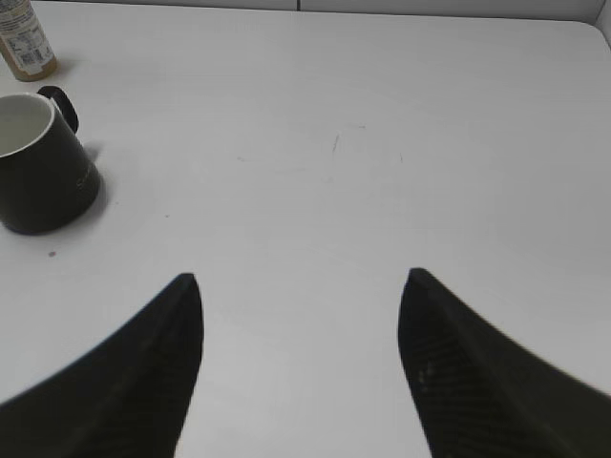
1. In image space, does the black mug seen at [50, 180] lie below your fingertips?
No.
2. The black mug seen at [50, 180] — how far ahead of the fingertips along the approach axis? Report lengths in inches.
10 in along the approach axis.
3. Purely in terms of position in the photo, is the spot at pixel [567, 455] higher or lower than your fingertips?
The spot at pixel [567, 455] is lower in the photo.
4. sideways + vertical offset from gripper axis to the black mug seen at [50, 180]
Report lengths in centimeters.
Shift 20 cm to the left and 6 cm down.
